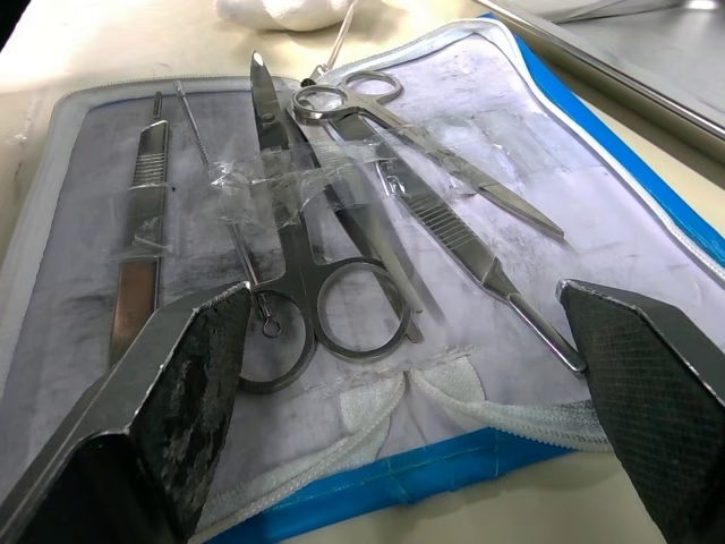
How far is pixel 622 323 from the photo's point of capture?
2.95 inches

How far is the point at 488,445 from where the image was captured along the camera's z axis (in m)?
0.078

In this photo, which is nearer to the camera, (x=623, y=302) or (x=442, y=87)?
(x=623, y=302)

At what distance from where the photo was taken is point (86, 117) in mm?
162

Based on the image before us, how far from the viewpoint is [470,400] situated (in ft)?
0.271

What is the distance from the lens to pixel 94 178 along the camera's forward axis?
13.4 centimetres

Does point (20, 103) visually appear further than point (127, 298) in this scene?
Yes

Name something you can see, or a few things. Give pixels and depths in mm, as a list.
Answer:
- instruments [329,295]: 102 mm

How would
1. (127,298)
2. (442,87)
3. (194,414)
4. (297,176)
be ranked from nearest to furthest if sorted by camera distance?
(194,414), (127,298), (297,176), (442,87)

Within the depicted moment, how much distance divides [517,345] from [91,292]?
97 millimetres

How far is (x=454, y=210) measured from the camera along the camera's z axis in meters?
0.116

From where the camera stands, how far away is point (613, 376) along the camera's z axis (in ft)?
0.253

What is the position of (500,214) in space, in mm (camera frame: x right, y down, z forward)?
(36, -14, 114)

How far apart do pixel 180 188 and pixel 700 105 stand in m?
0.170

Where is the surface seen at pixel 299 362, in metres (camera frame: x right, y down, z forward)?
(-0.012, 0.019, 0.088)

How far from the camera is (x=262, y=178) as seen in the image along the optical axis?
124 millimetres

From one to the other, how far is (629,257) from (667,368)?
47 millimetres

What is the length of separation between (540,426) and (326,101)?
0.127 metres
